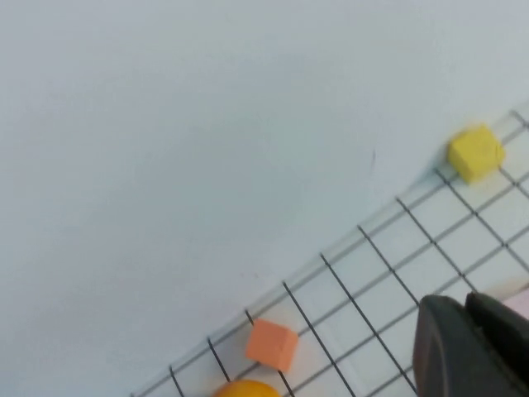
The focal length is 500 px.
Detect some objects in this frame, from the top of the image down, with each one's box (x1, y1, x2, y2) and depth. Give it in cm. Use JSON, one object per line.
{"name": "yellow cube", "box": [447, 124, 505, 183], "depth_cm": 52.5}
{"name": "orange cube", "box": [245, 319, 298, 372], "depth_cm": 48.2}

